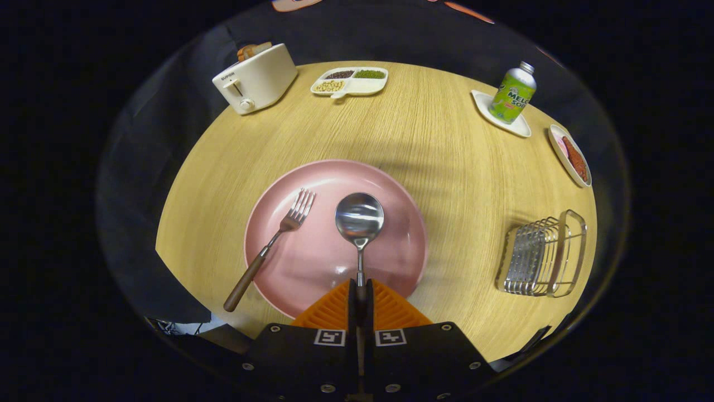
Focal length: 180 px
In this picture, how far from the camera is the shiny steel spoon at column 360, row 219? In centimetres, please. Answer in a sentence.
Measured from the camera, the shiny steel spoon at column 360, row 219 is 15.0cm away.

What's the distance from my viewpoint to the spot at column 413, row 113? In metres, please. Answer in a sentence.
Relative to the camera, the spot at column 413, row 113 sits at a depth of 0.260m.

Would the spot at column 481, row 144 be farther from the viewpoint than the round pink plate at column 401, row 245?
yes

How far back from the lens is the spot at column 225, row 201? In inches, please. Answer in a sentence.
The camera sees the spot at column 225, row 201 at a depth of 9.3in.

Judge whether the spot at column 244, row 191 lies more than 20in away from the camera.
no

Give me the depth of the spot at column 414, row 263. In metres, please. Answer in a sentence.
From the lens, the spot at column 414, row 263 is about 0.170m away.

